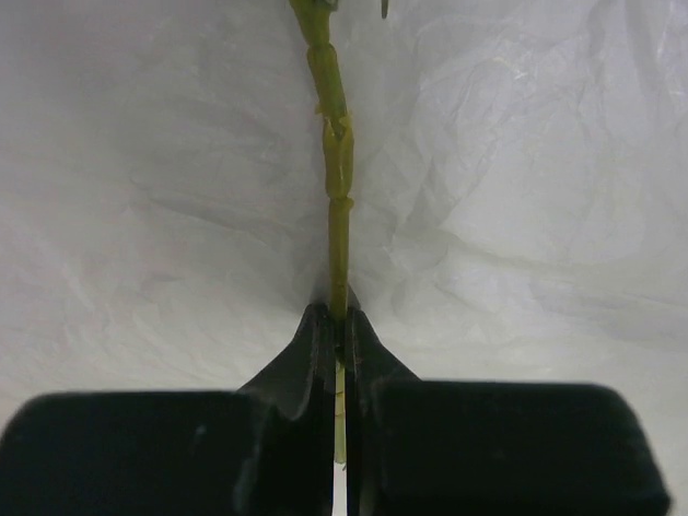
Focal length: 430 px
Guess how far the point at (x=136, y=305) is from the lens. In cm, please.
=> 15.4 cm, roughly.
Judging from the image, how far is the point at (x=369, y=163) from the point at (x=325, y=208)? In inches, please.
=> Estimated: 0.7 in.
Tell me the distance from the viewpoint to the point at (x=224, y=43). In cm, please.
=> Looks like 9.2 cm.
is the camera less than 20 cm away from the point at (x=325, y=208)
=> Yes.
